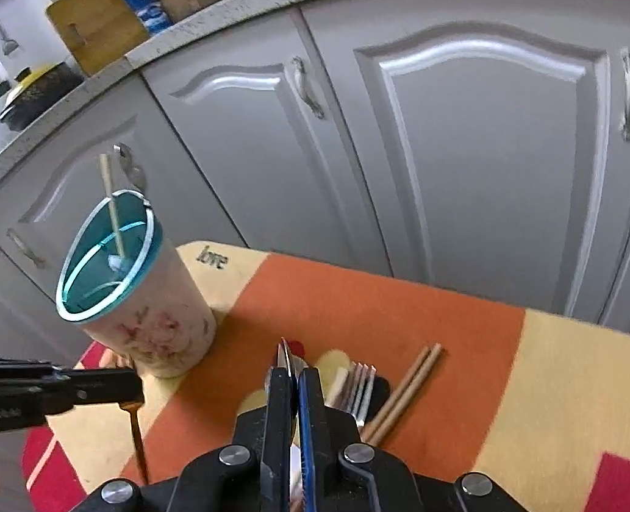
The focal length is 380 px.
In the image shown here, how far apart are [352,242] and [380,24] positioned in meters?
0.469

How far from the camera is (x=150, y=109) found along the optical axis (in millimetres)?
742

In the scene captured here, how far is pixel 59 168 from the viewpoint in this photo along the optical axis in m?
0.604

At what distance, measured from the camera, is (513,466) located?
0.600 feet

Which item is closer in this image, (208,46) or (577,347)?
(577,347)

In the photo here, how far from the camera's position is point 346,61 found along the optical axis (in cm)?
47.2

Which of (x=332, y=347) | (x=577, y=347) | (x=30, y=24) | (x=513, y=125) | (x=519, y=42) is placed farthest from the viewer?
(x=30, y=24)

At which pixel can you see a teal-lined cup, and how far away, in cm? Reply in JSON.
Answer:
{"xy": [111, 273], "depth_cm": 32.2}

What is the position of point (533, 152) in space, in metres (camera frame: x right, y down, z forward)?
(0.284, -0.137, 0.417)

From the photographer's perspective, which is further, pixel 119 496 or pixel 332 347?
pixel 332 347

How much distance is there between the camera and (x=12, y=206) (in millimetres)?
536

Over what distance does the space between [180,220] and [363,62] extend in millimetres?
603

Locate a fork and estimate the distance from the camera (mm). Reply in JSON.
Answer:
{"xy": [358, 389], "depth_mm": 256}

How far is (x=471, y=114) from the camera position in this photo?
0.434 m

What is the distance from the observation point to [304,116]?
0.591m

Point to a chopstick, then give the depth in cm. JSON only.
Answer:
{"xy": [112, 206], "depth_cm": 31.2}

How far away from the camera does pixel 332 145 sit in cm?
60.9

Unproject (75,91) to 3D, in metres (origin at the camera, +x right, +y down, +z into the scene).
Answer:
(-0.455, -0.334, 0.574)

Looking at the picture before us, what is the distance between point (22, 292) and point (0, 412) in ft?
2.094

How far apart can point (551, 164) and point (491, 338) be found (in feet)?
0.989
